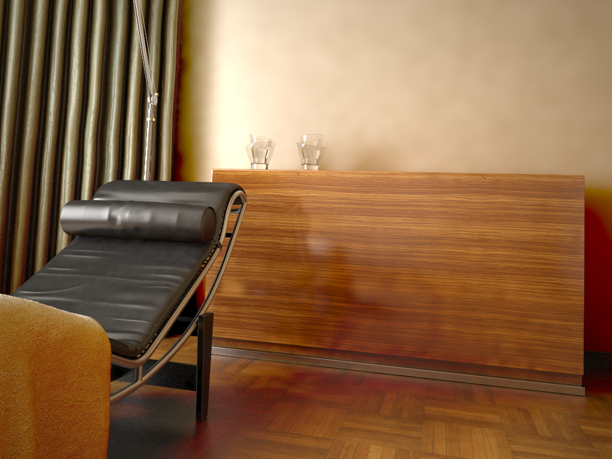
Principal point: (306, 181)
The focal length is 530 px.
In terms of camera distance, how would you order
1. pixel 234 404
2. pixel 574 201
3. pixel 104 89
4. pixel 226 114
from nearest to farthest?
1. pixel 234 404
2. pixel 574 201
3. pixel 104 89
4. pixel 226 114

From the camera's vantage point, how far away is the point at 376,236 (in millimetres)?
2381

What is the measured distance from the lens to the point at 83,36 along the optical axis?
2734 millimetres

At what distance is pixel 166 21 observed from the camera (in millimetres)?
2975

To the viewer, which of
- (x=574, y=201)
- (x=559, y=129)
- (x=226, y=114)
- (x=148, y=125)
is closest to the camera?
(x=574, y=201)

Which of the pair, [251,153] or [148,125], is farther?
[251,153]

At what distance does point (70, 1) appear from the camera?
9.13 ft

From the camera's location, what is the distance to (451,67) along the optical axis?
2789 millimetres

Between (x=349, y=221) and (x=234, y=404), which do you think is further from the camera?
(x=349, y=221)

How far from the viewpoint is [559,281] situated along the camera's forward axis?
2.18 m

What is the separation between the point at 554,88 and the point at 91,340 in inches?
95.4

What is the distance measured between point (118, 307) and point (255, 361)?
1.04 meters

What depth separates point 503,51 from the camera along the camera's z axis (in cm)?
273

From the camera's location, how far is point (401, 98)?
284 centimetres

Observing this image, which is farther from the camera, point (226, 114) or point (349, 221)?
point (226, 114)

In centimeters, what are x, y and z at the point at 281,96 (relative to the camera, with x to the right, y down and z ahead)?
(-14, -49, 301)

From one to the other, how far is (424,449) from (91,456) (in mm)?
951

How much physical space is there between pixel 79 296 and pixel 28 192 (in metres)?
1.20

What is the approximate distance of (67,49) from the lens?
277 cm

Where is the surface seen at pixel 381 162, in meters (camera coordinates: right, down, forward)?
(0.41, -0.10, 2.84)

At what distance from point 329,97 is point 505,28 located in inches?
38.7

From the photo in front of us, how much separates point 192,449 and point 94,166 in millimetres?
1673

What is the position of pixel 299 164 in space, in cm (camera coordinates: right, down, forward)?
(-4, -10, 295)
